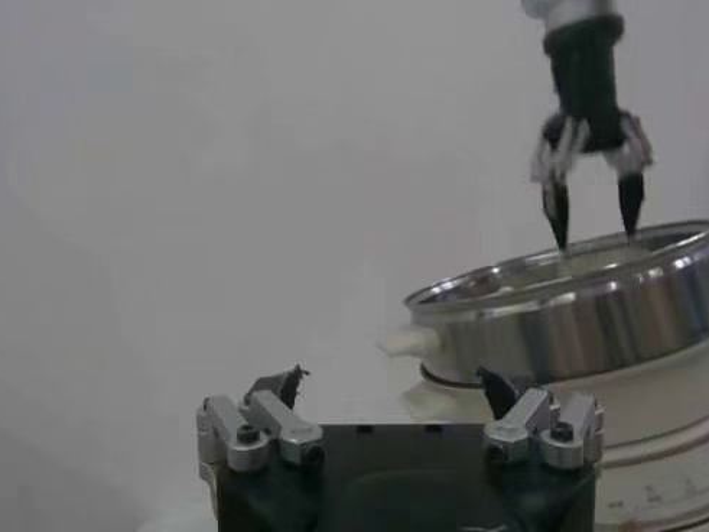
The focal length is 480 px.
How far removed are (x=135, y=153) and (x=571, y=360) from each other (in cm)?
62.3

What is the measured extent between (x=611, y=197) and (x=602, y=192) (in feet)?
0.06

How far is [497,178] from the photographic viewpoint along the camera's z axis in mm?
798

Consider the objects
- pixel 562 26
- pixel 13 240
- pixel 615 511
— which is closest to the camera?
pixel 615 511

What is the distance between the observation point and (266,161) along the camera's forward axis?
28.22 inches

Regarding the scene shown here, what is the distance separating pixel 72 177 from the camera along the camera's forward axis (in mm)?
660

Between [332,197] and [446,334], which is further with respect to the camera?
[332,197]

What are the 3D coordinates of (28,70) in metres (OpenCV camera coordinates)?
(-0.443, -0.265, 0.651)

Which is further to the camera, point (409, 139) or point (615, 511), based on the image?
point (409, 139)

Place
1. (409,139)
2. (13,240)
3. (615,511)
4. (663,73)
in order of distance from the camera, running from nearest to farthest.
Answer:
(615,511), (13,240), (409,139), (663,73)

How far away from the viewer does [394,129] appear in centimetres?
76.1

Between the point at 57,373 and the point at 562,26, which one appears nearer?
the point at 562,26

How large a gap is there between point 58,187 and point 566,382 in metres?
0.67

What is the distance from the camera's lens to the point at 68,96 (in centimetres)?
66.1

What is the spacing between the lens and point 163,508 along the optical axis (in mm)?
679

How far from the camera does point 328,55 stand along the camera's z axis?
74.2 centimetres

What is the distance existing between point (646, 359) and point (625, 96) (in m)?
0.73

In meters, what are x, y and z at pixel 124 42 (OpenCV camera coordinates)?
(-0.325, -0.316, 0.678)

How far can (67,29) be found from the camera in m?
0.66

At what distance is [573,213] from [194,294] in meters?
0.65

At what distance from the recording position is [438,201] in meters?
0.77

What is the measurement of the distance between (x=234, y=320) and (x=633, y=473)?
0.54 m

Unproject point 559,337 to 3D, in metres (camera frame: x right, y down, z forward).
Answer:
(0.139, 0.049, 0.318)
